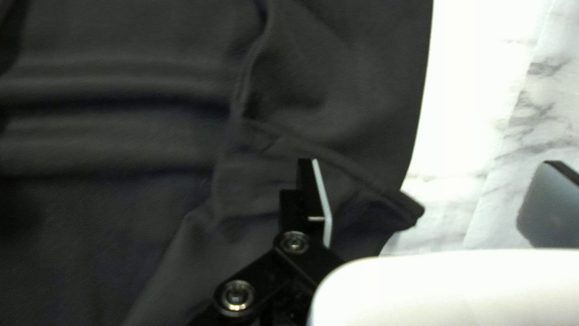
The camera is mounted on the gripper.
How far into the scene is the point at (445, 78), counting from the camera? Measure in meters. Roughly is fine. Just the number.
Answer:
0.23
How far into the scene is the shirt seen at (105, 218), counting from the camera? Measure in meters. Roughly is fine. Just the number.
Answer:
0.18
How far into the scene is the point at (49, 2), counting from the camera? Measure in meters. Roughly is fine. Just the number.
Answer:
0.15
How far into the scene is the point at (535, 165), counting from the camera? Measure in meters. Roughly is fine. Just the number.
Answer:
0.28
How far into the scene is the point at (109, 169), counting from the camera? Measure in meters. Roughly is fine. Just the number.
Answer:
0.17
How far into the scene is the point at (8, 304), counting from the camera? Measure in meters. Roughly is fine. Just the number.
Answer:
0.17
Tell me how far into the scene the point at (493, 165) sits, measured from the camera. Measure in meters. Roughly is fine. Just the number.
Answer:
0.26
